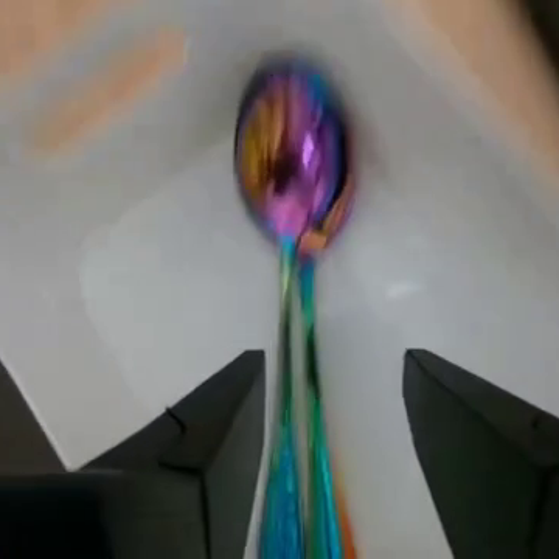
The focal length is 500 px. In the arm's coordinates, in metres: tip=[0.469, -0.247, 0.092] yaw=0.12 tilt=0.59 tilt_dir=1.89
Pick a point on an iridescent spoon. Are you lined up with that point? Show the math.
Iridescent spoon: at (294, 142)
Where the gripper would land: (342, 378)
Offset right in the image: about -0.012 m
Offset up in the image: about 0.073 m
Image right, in the arm's axes = (cos(yaw), sin(yaw)) = (cos(0.12), sin(0.12)) = (0.993, 0.120)
Image up, in the arm's axes = (-sin(yaw), cos(yaw)) = (-0.120, 0.993)
Move = offset right * image right + offset up * image up = -0.012 * (0.993, 0.120) + 0.073 * (-0.120, 0.993) = (-0.021, 0.071) m
New position = tip + move = (0.469, -0.247) + (-0.021, 0.071) = (0.448, -0.176) m
Length of the move = sqrt((-0.021)^2 + 0.071^2) = 0.074 m
Lined up (within 0.02 m)? 0.074 >= 0.02, so no
